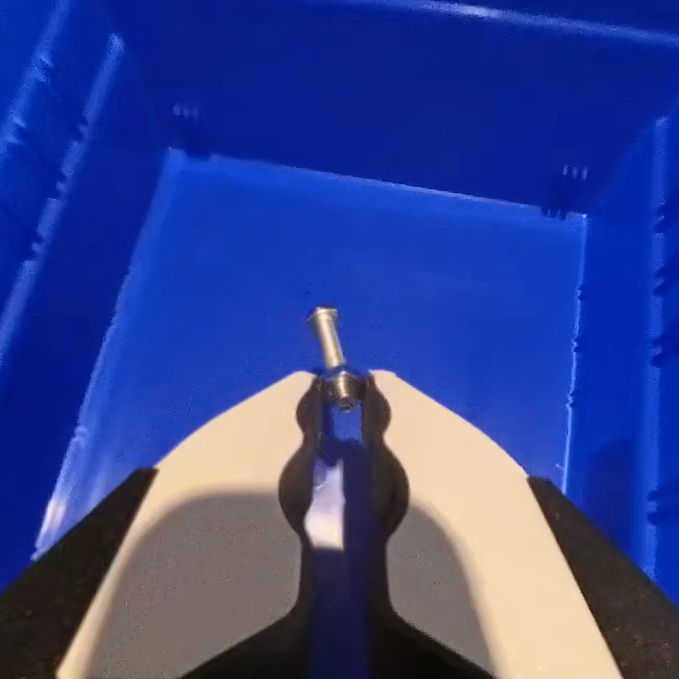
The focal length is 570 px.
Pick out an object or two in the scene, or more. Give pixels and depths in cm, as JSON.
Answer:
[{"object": "small steel nut", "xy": [343, 389], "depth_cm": 13.5}, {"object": "steel bolt", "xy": [326, 339], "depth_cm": 14.4}, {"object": "blue plastic bin", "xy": [324, 67], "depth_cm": 21.7}]

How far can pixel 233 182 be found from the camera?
0.259 m

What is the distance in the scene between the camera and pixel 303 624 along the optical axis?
0.070 meters

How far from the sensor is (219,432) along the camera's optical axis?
3.93 inches

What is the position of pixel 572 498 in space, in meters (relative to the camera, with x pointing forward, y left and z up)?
(0.195, -0.082, -0.058)

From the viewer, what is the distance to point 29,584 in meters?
0.070

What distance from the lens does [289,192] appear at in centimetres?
25.7

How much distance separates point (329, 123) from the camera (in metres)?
0.237

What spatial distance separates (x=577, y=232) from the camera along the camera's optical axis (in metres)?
0.246

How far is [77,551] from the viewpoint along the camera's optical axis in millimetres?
75
